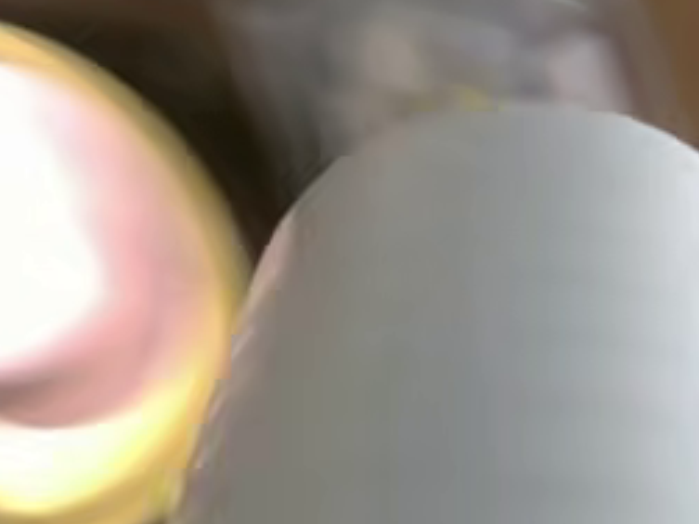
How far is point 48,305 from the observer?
34.6 cm

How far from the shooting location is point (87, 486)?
0.328 metres

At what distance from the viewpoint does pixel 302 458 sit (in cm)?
7.4

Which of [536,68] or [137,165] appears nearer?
[137,165]

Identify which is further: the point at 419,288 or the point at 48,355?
the point at 48,355

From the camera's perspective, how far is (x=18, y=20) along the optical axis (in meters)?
0.386

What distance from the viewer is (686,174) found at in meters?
0.099

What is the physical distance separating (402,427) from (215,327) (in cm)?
32.8

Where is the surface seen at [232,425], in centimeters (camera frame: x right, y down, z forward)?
(-1.0, 1.5, 8.5)

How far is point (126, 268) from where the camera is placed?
377mm

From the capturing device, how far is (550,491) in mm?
64

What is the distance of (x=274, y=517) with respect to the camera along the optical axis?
0.071 metres

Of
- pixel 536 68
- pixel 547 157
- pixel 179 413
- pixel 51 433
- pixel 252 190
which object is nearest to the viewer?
pixel 547 157

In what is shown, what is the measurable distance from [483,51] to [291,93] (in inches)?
6.53

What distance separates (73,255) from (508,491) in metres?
0.317

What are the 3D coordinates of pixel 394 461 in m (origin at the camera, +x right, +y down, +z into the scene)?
(0.004, 0.015, 0.069)

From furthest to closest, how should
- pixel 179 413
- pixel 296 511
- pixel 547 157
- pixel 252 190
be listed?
pixel 252 190
pixel 179 413
pixel 547 157
pixel 296 511

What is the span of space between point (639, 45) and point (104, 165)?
1.409ft

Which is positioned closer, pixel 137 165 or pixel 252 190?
pixel 137 165

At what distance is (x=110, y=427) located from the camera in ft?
1.133

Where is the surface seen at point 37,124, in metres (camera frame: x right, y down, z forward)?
(-0.112, -0.049, 0.362)

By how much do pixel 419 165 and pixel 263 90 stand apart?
1.272 ft

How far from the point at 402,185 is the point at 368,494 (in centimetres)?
3.9
